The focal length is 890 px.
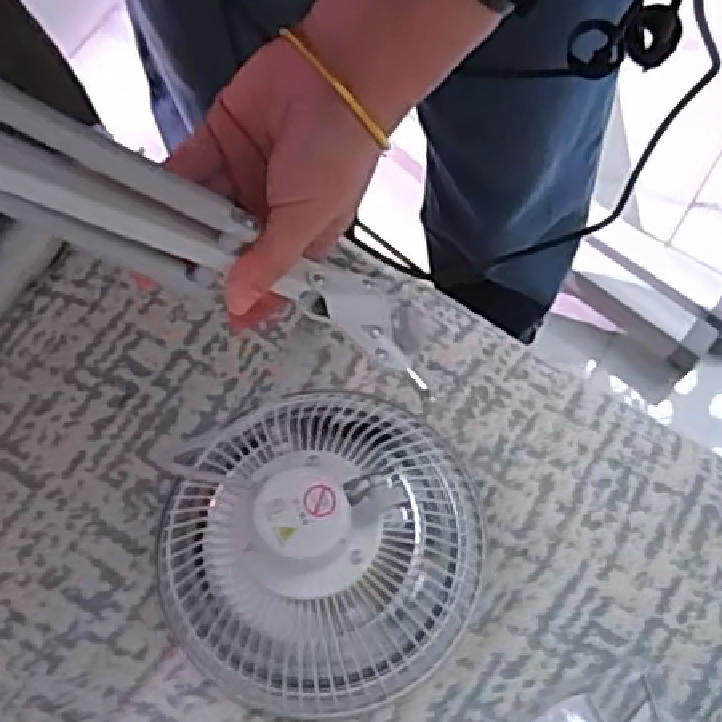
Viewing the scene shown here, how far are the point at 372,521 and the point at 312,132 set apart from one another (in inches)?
8.24

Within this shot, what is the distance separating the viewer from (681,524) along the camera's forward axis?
0.553 m

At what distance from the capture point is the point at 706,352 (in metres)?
1.005

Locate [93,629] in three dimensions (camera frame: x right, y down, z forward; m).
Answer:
(-0.159, 0.163, 0.547)

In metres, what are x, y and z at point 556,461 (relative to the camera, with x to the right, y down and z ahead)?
(0.128, 0.066, 0.568)

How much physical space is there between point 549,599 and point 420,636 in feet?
0.291

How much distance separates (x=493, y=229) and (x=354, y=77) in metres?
0.397

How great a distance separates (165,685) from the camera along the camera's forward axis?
52.9 centimetres

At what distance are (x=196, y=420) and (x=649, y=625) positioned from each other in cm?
31.2

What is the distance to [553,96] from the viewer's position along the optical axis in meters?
0.596

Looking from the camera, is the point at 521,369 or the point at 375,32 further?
the point at 521,369

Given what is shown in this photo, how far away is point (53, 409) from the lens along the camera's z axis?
23.39 inches

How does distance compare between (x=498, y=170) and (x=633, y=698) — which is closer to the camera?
(x=633, y=698)

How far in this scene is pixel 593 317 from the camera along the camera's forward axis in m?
1.073

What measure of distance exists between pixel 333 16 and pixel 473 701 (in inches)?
14.87

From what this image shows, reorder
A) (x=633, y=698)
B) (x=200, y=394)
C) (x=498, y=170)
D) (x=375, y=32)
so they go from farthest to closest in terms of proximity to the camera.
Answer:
(x=498, y=170)
(x=200, y=394)
(x=633, y=698)
(x=375, y=32)

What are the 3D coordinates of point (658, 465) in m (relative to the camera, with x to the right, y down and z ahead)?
(0.200, 0.070, 0.579)

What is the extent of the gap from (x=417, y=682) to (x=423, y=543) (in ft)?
0.281

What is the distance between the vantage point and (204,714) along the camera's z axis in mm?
522

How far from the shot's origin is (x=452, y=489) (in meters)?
0.546

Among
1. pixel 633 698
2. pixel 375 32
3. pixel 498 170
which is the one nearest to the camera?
pixel 375 32

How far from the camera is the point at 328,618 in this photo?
0.506 metres

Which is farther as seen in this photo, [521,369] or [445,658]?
[521,369]
